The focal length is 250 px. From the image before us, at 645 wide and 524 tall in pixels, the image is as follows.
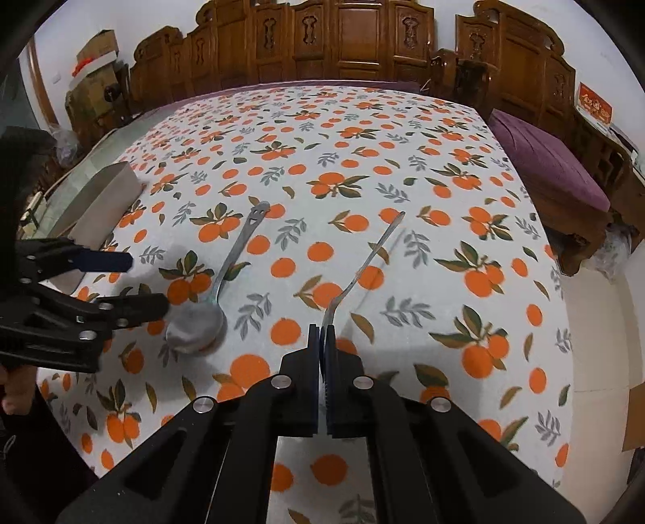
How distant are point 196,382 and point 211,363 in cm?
1.9

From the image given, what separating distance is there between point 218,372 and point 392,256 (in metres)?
0.157

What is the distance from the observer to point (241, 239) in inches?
8.42

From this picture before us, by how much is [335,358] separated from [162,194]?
1.046ft

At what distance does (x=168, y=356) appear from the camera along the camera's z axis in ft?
0.513

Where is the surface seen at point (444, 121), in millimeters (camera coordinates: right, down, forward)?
(227, -276, 354)

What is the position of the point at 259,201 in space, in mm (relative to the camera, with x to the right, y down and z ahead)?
(-63, -73, 243)

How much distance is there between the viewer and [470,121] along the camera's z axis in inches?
14.34

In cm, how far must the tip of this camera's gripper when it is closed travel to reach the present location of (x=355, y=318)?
4.4

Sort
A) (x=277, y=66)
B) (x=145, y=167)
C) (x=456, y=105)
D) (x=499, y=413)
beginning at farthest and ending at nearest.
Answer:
(x=277, y=66) > (x=456, y=105) > (x=145, y=167) > (x=499, y=413)

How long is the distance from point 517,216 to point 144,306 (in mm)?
352

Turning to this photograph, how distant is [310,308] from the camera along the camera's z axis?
17.3 cm

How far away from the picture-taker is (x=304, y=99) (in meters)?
0.437

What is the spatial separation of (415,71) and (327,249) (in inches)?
45.65

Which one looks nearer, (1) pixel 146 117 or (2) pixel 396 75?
(2) pixel 396 75

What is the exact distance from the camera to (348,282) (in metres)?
0.183

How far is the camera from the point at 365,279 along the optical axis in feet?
0.599

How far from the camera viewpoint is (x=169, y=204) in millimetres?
261

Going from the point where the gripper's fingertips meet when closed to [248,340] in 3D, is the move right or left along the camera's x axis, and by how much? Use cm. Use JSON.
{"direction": "left", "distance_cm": 5.1}

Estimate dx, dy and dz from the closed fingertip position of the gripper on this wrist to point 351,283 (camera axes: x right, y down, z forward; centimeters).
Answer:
(2.1, -2.8, 5.3)

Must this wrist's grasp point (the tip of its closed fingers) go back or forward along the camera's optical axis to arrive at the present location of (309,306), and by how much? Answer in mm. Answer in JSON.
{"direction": "forward", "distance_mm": 45}

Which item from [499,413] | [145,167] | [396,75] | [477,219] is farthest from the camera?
[396,75]

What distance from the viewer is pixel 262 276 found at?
0.191 m

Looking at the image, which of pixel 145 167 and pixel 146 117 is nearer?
pixel 145 167

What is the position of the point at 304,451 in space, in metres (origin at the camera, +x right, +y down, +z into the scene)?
(-0.010, 0.107, 0.119)

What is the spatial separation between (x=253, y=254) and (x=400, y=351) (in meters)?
0.138

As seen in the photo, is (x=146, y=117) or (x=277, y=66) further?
(x=146, y=117)
